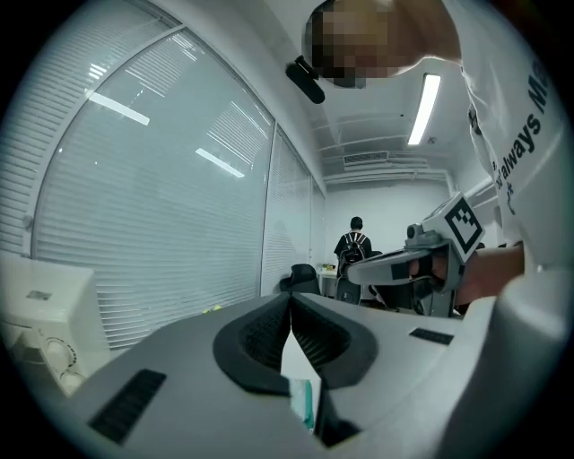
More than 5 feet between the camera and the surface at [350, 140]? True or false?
True
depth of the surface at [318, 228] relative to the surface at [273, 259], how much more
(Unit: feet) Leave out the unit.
4.3
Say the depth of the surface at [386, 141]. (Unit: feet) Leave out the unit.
6.8
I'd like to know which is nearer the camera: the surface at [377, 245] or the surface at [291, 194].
surface at [291, 194]
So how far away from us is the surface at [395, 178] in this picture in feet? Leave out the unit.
7.5
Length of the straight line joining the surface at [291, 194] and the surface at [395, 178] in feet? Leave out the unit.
8.3
